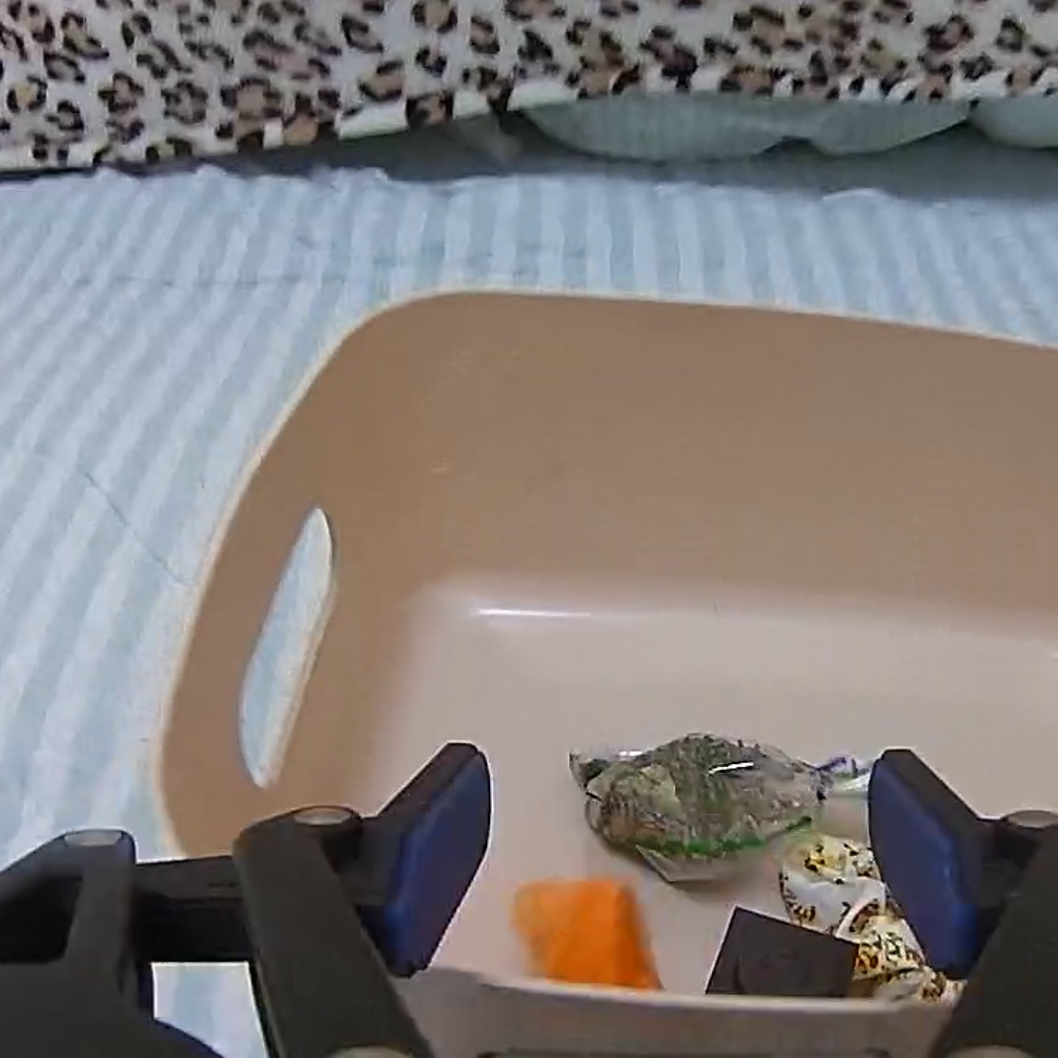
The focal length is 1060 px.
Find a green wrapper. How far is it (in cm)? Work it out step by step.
Position in the image: (695, 793)
Edges: (710, 734), (733, 872)
Size in the image = sqrt((733 - 710)**2 + (872 - 734)**2) = 140 px
Real size ~ 3.8 cm
Distance from the camera = focal length * real size / size in the image = 1060 * 3.8 / 140 = 28.8 cm
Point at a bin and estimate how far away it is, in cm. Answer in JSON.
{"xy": [822, 455], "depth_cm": 31.4}
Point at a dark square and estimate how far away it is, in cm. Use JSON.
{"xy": [784, 961], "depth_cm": 24.2}
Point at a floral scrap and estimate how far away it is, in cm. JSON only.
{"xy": [856, 914], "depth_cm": 25.5}
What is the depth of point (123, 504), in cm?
34.8
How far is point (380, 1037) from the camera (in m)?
0.063
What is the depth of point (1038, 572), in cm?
33.9
